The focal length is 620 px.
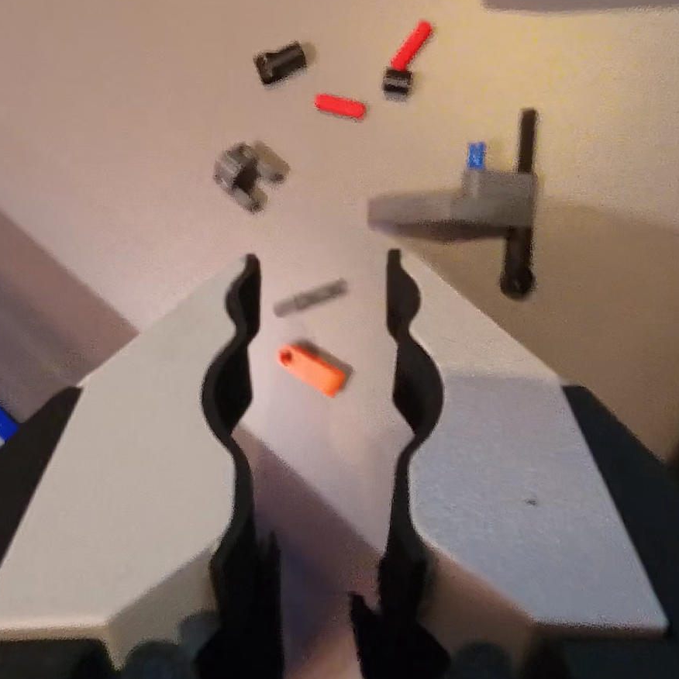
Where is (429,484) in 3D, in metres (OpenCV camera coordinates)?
(0.011, 0.018, 0.078)

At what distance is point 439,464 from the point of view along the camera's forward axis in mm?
81

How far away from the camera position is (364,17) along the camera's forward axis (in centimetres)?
19.4

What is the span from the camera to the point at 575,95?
185 millimetres

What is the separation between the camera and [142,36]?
21.1 cm

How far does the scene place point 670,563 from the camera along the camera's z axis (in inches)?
2.74

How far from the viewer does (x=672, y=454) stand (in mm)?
187

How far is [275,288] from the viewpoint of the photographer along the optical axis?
21.2 centimetres

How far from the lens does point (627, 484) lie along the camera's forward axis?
79 millimetres

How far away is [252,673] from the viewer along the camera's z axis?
222mm
